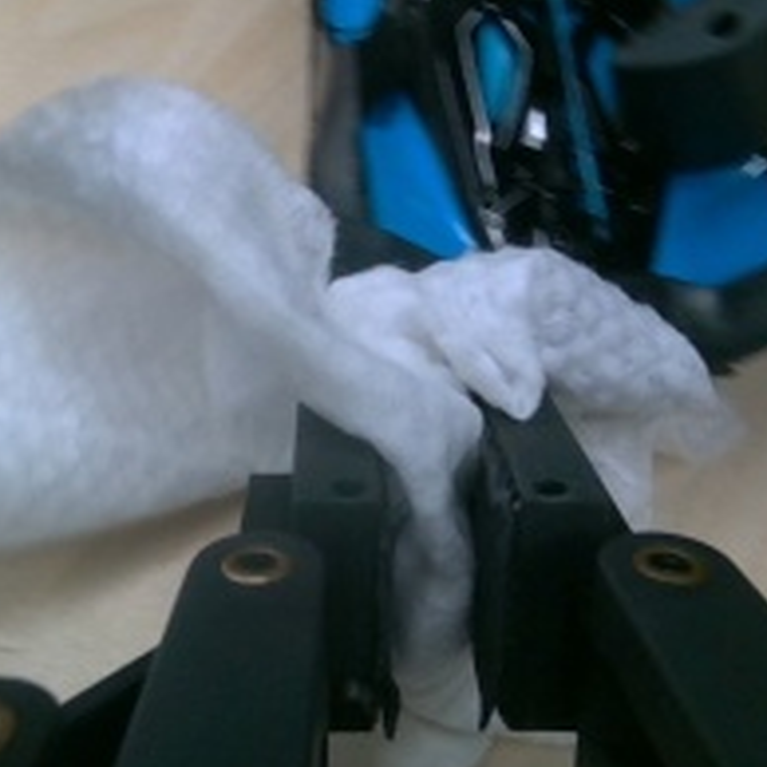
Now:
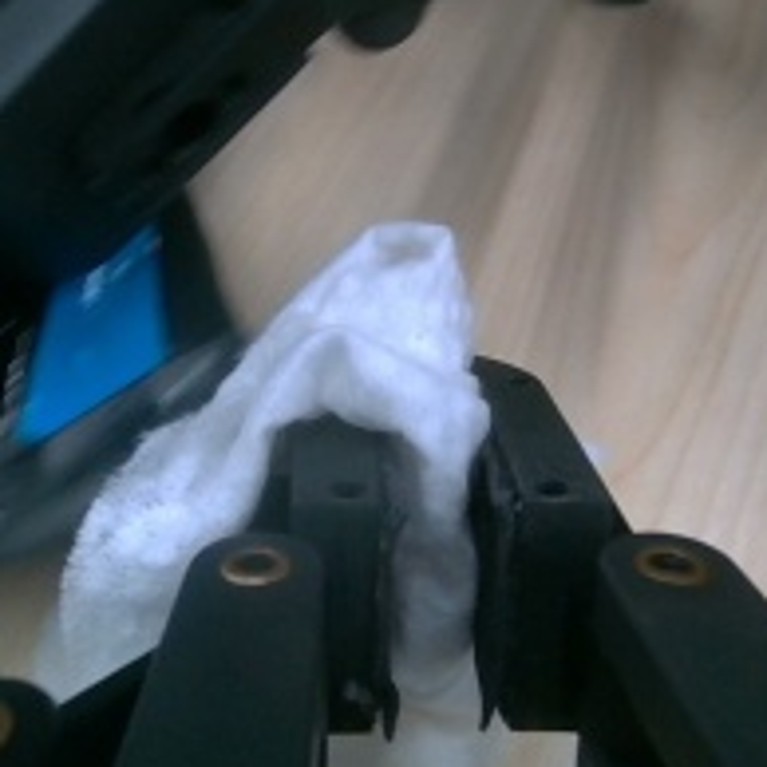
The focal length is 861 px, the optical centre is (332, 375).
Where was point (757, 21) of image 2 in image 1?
out of view
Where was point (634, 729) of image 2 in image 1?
on the gripper
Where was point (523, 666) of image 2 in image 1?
on the gripper
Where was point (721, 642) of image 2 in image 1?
on the gripper
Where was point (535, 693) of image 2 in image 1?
on the gripper
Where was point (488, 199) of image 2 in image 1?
out of view
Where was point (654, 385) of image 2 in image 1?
out of view
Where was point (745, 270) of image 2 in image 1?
out of view
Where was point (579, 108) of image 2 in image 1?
out of view
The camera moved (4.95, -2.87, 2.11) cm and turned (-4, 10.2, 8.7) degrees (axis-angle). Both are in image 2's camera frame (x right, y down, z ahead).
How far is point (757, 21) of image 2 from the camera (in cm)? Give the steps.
Match in image 1: out of view, so can't triangulate
Depth by eye: about 18.2 cm
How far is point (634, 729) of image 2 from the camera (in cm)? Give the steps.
Match in image 1: it moves with the camera, so can't triangulate
Depth by eye: about 5.8 cm
